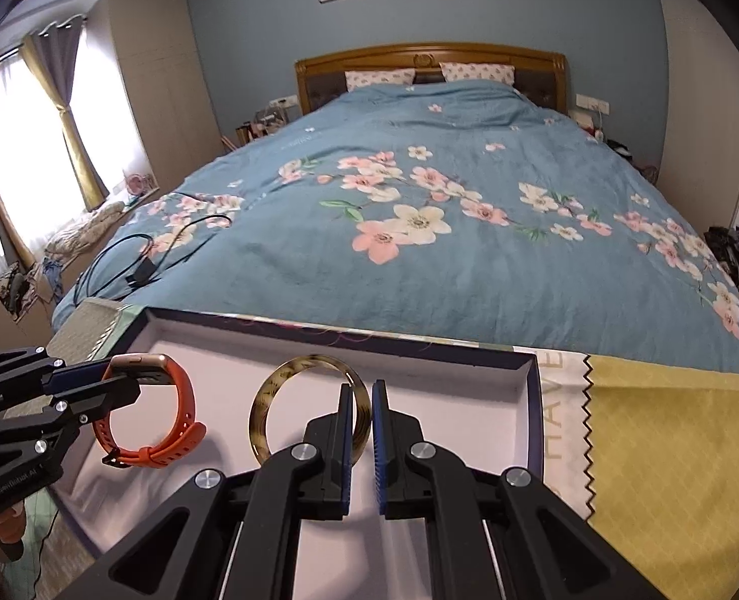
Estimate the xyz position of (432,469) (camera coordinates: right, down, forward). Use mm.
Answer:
(17, 44, 71)

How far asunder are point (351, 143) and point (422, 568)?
81.0 centimetres

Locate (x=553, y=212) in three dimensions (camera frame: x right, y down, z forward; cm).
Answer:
(35.3, -17.2, 50.3)

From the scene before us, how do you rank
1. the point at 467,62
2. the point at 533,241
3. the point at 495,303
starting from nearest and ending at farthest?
the point at 495,303 → the point at 533,241 → the point at 467,62

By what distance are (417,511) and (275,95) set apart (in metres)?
2.649

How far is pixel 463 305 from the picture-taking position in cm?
33.0

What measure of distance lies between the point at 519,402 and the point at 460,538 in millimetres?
125

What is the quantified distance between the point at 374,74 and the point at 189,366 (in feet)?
6.514

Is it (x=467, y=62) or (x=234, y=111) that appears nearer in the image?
(x=467, y=62)

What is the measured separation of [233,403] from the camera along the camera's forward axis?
0.585ft

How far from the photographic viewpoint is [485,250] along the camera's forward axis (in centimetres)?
38.2

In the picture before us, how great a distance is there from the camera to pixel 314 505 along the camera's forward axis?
63 millimetres

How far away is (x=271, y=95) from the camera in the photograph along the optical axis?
1978 mm

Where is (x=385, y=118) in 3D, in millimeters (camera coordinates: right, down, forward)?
(66, -683, 1019)

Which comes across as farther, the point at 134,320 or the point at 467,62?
the point at 467,62

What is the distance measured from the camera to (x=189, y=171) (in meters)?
2.101

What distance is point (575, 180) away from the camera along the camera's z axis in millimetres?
622

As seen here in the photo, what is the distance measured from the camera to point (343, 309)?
359 millimetres

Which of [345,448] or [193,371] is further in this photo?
[193,371]

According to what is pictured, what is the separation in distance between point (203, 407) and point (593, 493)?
24.4cm

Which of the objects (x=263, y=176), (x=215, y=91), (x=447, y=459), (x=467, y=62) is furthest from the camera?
(x=215, y=91)

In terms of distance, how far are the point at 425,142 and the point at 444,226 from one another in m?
0.455

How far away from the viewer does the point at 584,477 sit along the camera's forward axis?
11.4cm
